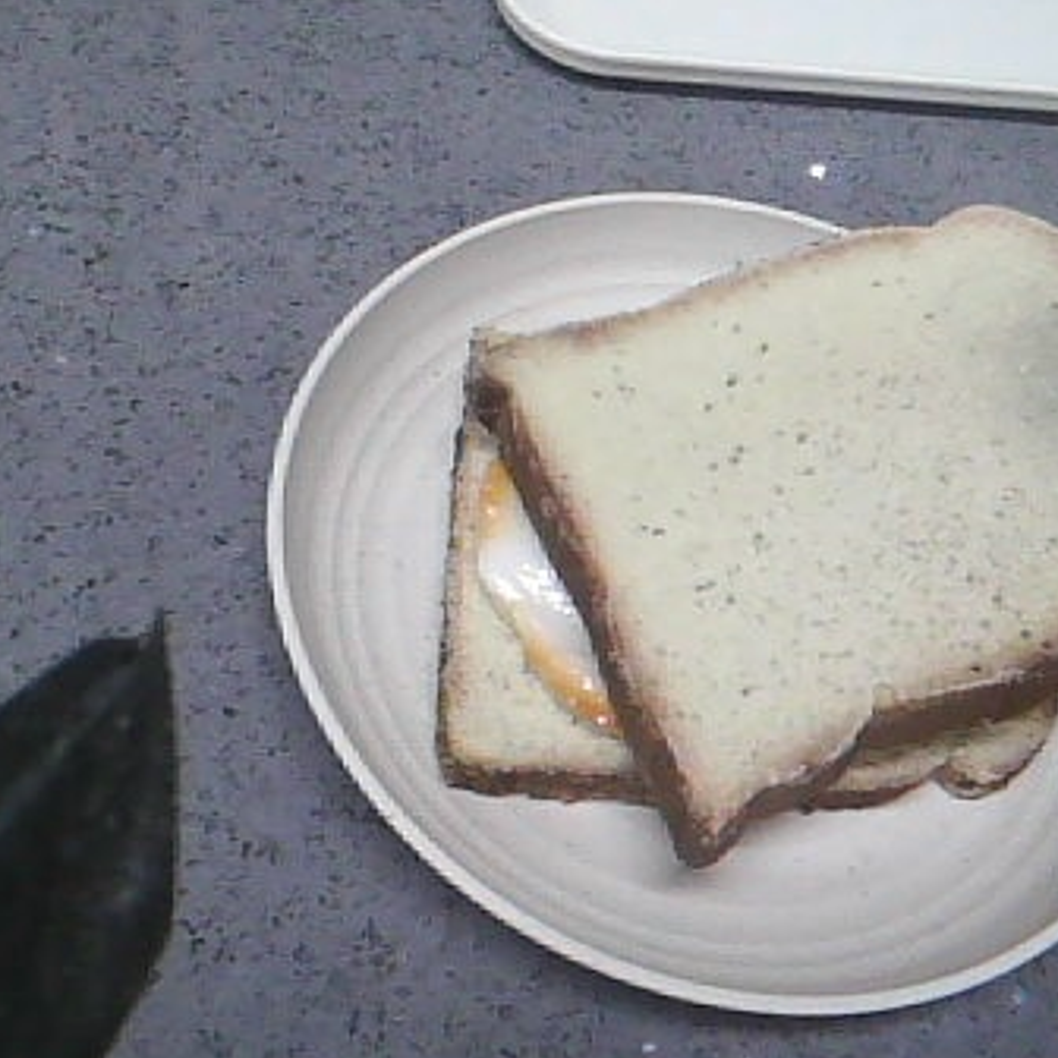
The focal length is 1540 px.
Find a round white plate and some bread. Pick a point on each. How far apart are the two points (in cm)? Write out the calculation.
Round white plate: at (839, 911), depth ~ 29.8 cm
Bread: at (829, 524), depth ~ 31.0 cm
Offset in the image plane ~ 7.3 cm
Depth offset = 31.0 - 29.8 = 1.2 cm
Straight-line distance = sqrt(offset in the image plane**2 + depth offset**2) = sqrt(7.3**2 + 1.2**2) = 7.4 cm
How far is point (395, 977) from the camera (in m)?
0.278
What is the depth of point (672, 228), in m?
0.383
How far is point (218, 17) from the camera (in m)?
0.431
